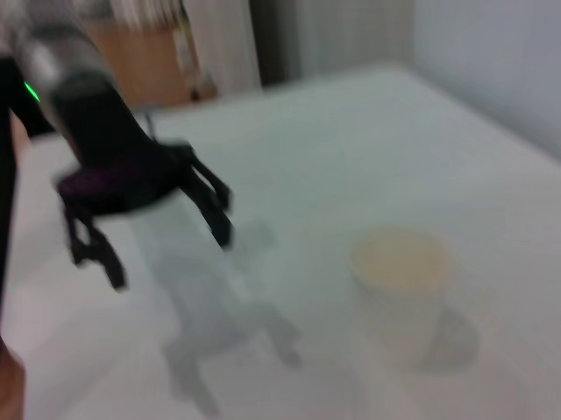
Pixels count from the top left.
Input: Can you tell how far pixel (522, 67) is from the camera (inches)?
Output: 27.8 inches
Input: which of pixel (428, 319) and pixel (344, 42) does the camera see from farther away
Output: Pixel (344, 42)
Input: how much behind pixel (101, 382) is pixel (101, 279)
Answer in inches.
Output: 4.2 inches
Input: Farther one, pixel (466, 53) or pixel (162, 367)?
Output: Pixel (466, 53)
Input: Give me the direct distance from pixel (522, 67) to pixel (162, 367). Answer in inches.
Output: 23.1 inches
